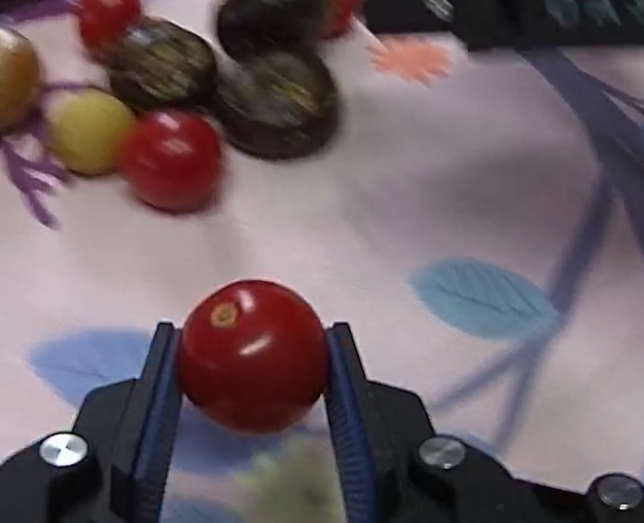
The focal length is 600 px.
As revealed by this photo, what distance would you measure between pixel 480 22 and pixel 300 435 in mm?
105

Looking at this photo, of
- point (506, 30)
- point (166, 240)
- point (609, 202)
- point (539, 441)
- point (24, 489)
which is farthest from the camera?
point (609, 202)

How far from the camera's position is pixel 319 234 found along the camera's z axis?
181mm

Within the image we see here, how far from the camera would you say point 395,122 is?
21.1 centimetres

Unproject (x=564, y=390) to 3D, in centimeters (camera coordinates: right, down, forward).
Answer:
(7.0, 3.8, 16.0)

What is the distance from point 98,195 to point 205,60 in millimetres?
58

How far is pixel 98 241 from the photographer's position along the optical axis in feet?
0.56

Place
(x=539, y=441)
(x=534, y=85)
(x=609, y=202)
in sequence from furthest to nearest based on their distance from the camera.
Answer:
(x=534, y=85) → (x=609, y=202) → (x=539, y=441)

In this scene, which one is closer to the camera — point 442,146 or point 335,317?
point 335,317

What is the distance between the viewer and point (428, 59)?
0.23 metres

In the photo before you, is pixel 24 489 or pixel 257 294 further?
pixel 257 294

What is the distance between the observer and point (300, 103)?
183mm

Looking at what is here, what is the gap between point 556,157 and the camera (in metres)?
0.21

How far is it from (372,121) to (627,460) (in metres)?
0.14

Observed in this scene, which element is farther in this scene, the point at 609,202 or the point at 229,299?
the point at 609,202

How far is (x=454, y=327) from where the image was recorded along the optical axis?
0.552ft

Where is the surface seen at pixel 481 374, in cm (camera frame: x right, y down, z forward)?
(4.4, 3.2, 16.1)

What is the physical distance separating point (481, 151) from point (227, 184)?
0.09m

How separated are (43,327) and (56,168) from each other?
59 millimetres

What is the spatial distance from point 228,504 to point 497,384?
0.08 metres

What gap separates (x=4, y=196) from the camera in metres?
0.17

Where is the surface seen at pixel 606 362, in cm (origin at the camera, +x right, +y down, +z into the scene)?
(8.7, 3.2, 16.6)

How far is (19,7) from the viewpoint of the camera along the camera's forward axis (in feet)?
0.74
